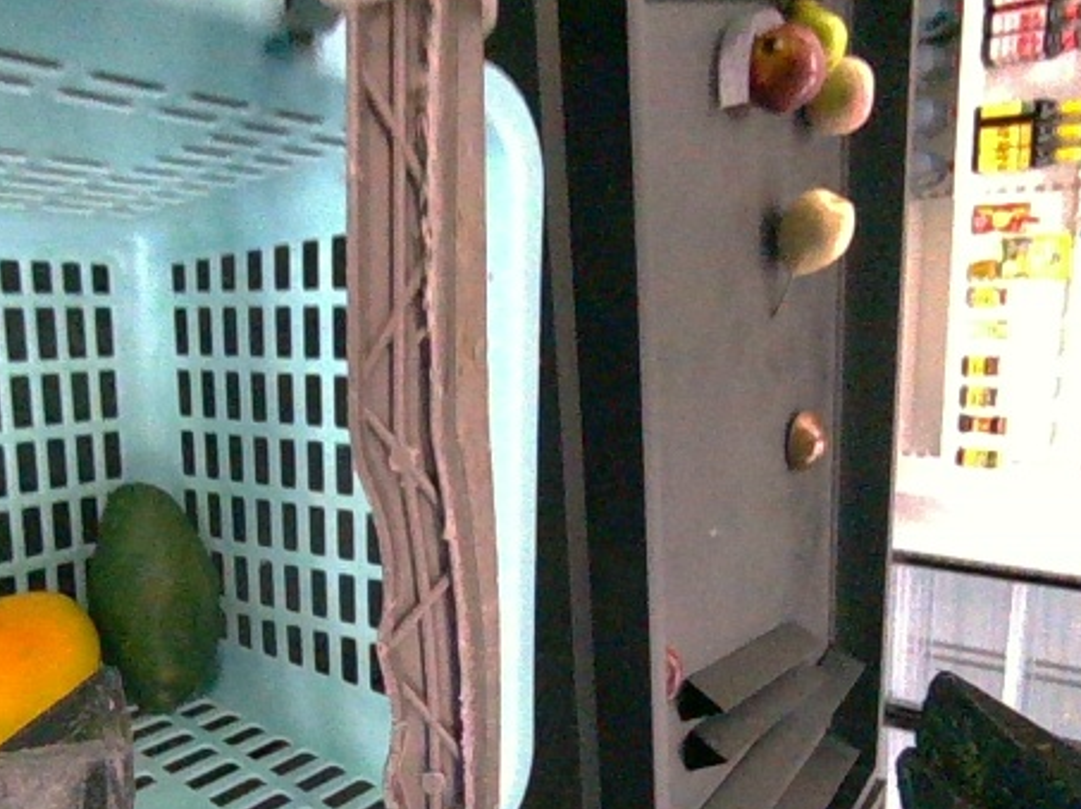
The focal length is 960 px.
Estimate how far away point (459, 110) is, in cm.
12.2
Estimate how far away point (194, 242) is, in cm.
40.8
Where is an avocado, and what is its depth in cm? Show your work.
Position in the image: (156, 588)
Opposite edges: (120, 488), (187, 700)
Size in pixels = √((187 − 120)² + (700 − 488)²) = 222 px
Actual size ≈ 9.6 cm
Depth = focal length × actual size / size in pixels = 960 × 9.6 / 222 = 41.5 cm
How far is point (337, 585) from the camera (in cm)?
40.2
